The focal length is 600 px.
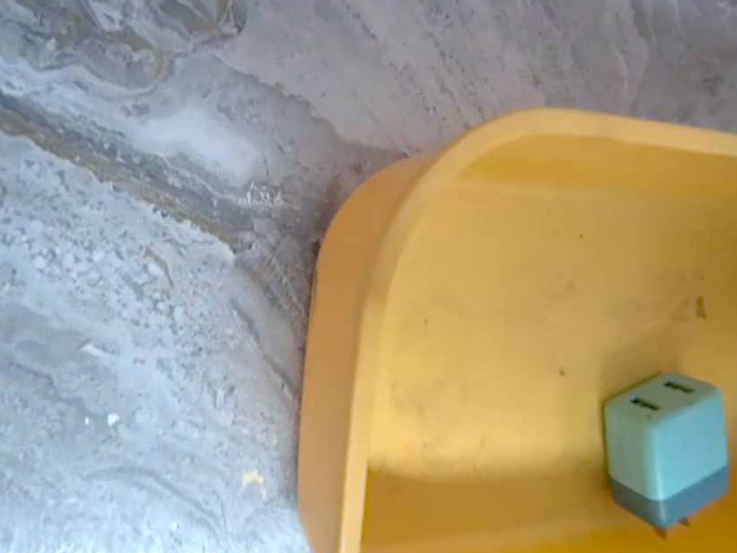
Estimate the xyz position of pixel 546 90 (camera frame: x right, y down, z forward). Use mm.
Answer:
(62, -62, 228)

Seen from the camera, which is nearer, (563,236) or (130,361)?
(130,361)

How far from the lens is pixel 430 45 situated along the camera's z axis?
0.673 feet

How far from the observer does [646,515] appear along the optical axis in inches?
9.98

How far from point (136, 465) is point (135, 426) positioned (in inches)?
0.48

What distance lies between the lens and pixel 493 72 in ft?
0.713

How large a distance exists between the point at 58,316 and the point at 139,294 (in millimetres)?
24

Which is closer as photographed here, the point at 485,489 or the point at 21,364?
the point at 21,364

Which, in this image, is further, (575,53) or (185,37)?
(575,53)

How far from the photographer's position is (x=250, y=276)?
0.621 ft

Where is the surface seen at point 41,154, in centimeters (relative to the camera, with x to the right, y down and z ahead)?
(-9.1, -3.1, 15.7)

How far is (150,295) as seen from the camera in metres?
0.176

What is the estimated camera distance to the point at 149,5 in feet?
0.540

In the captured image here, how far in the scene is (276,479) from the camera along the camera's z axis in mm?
204

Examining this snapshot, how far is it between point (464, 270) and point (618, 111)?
0.086 meters

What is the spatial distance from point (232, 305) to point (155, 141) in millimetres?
52

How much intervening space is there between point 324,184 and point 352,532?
3.97 inches

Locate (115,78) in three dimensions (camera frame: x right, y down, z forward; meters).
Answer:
(-0.072, -0.052, 0.163)

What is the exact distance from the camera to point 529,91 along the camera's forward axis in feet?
0.738

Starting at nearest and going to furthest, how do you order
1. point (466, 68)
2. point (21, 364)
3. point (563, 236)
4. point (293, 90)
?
point (21, 364)
point (293, 90)
point (466, 68)
point (563, 236)

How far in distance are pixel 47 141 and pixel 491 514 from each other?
205mm

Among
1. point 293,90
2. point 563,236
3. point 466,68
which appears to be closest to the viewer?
point 293,90

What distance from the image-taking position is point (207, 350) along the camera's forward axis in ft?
0.612
